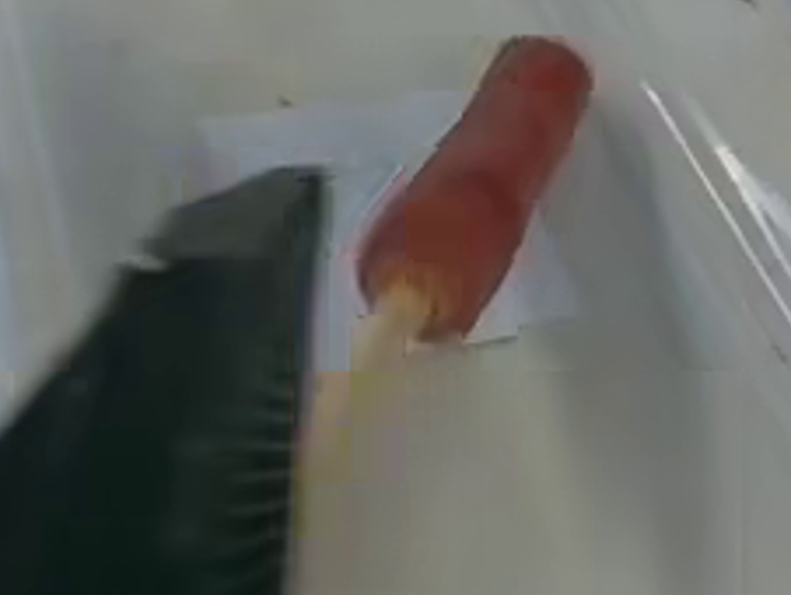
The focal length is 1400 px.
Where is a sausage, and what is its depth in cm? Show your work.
Pixel: (477, 169)
Endpoints: (431, 154), (530, 220)
Apparent size = sqrt((530 - 431)^2 + (220 - 154)^2) = 119 px
Actual size: about 1.8 cm
Depth = focal length * actual size / apparent size = 1400 * 1.8 / 119 = 21.2 cm
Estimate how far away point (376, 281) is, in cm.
19.9
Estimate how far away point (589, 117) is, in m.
0.246
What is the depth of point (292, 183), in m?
0.097
